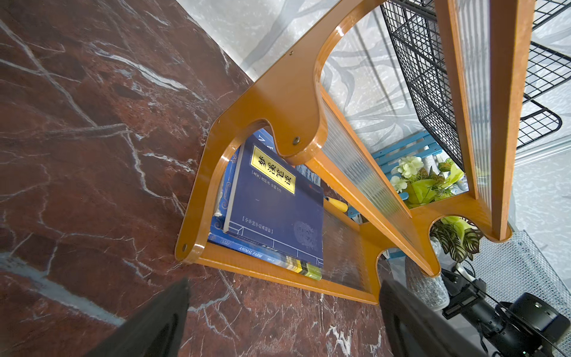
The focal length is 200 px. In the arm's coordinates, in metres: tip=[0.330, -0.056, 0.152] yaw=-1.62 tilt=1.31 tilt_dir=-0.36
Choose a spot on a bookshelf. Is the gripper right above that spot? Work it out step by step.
Bookshelf: at (316, 139)
Spot straight below the gripper: (154, 318)
Offset right in the image ~ -0.002 m
Offset up in the image ~ 0.079 m
Image right, in the arm's axes = (cos(yaw), sin(yaw)) = (cos(-1.62), sin(-1.62)) = (-0.049, -0.999)
Image up, in the arm's axes = (-sin(yaw), cos(yaw)) = (0.999, -0.049)
Move = offset right * image right + offset up * image up = -0.002 * (-0.049, -0.999) + 0.079 * (0.999, -0.049) = (0.079, -0.002) m
Target = tip + move = (0.330, -0.056) + (0.079, -0.002) = (0.409, -0.058) m
Distance to move = sqrt(0.079**2 + (-0.002)**2) = 0.079 m
Lined up (within 0.02 m)? 0.079 >= 0.02, so no
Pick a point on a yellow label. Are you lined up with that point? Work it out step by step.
Yellow label: at (262, 161)
Spot straight below the gripper: (154, 318)
Offset right in the image ~ 0.052 m
Offset up in the image ~ 0.171 m
Image right, in the arm's axes = (cos(yaw), sin(yaw)) = (cos(-1.62), sin(-1.62)) = (-0.049, -0.999)
Image up, in the arm's axes = (-sin(yaw), cos(yaw)) = (0.999, -0.049)
Move = offset right * image right + offset up * image up = 0.052 * (-0.049, -0.999) + 0.171 * (0.999, -0.049) = (0.168, -0.060) m
Target = tip + move = (0.330, -0.056) + (0.168, -0.060) = (0.498, -0.116) m
Distance to move = sqrt(0.168**2 + (-0.060)**2) = 0.178 m
Lined up (within 0.02 m)? 0.178 >= 0.02, so no
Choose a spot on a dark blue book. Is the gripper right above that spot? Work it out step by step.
Dark blue book: at (274, 214)
Spot straight below the gripper: (154, 318)
Offset right in the image ~ 0.088 m
Offset up in the image ~ 0.111 m
Image right, in the arm's axes = (cos(yaw), sin(yaw)) = (cos(-1.62), sin(-1.62)) = (-0.049, -0.999)
Image up, in the arm's axes = (-sin(yaw), cos(yaw)) = (0.999, -0.049)
Move = offset right * image right + offset up * image up = 0.088 * (-0.049, -0.999) + 0.111 * (0.999, -0.049) = (0.107, -0.093) m
Target = tip + move = (0.330, -0.056) + (0.107, -0.093) = (0.437, -0.149) m
Distance to move = sqrt(0.107**2 + (-0.093)**2) = 0.142 m
Lined up (within 0.02 m)? 0.142 >= 0.02, so no
